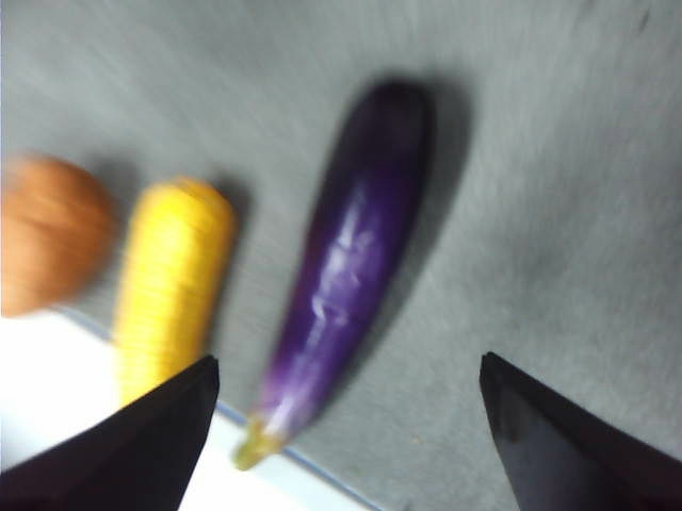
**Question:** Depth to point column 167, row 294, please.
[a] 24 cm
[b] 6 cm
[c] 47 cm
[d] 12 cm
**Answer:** a

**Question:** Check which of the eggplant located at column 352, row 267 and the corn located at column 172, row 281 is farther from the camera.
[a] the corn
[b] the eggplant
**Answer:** a

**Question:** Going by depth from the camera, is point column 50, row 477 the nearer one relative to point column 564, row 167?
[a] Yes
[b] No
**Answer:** a

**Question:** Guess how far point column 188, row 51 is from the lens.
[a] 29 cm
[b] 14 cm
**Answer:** a

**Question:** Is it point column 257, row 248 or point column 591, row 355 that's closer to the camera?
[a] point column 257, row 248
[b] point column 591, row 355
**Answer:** b

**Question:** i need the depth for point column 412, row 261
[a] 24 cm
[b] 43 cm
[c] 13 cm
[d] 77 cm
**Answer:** a

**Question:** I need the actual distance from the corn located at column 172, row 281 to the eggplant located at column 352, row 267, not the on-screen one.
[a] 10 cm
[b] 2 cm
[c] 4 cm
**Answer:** a

